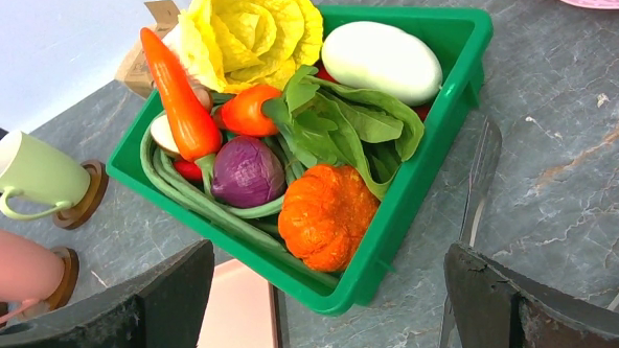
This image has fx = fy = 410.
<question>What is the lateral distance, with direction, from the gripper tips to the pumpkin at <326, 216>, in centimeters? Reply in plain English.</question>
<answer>Best guess: 0.1 centimeters left.</answer>
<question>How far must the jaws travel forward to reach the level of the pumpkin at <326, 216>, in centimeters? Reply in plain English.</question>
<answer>Still 8.7 centimeters.</answer>
